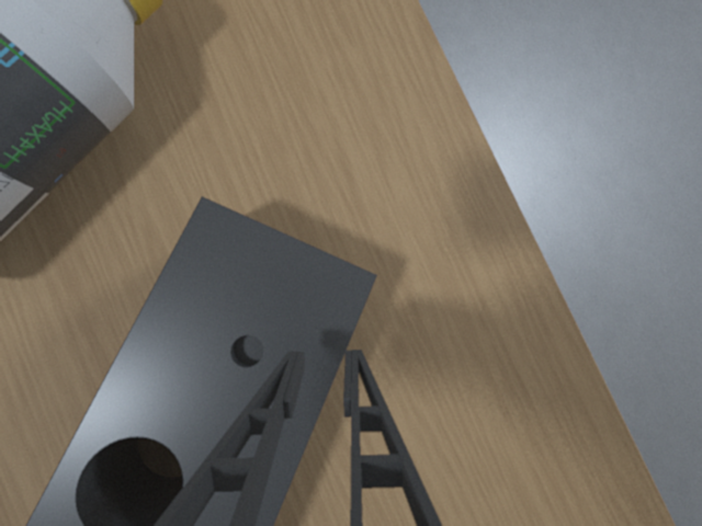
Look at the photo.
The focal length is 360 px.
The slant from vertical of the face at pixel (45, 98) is 27°.
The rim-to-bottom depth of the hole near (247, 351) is 0.6 centimeters.
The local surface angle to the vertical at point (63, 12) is 37°.
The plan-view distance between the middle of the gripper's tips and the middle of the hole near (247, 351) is 2.5 centimeters.
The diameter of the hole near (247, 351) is 1.1 centimeters.
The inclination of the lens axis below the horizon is 78°.
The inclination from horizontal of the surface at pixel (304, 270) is 0°.
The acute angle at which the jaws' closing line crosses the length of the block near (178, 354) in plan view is 65°.
